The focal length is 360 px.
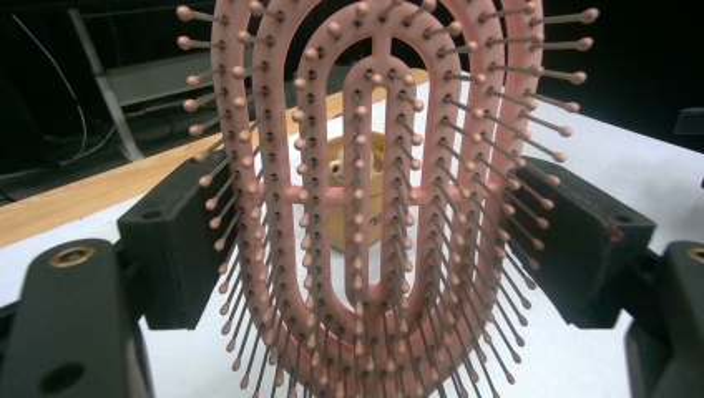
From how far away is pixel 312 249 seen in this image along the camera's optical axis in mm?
96

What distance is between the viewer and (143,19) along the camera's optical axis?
4.544ft

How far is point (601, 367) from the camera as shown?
0.799 ft

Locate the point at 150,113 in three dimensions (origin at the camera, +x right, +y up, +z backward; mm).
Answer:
(-1104, 470, -1954)

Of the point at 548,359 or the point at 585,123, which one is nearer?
the point at 548,359

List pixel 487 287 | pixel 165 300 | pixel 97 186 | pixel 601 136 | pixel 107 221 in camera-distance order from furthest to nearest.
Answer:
pixel 601 136 > pixel 97 186 > pixel 107 221 > pixel 487 287 > pixel 165 300

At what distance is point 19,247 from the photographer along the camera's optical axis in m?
0.305

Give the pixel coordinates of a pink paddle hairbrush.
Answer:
(374, 191)

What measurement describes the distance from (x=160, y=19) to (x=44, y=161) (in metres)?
0.693

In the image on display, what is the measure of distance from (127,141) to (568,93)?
1.574 m

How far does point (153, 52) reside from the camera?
147.3 centimetres

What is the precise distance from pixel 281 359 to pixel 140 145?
75.67 inches

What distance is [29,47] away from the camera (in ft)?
3.968

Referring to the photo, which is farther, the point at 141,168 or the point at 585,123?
the point at 585,123

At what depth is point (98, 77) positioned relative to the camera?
1340 mm

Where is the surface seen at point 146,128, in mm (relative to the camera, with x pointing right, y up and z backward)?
(-1056, 366, -1839)

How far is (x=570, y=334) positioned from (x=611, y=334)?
0.103ft

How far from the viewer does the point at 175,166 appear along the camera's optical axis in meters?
0.429
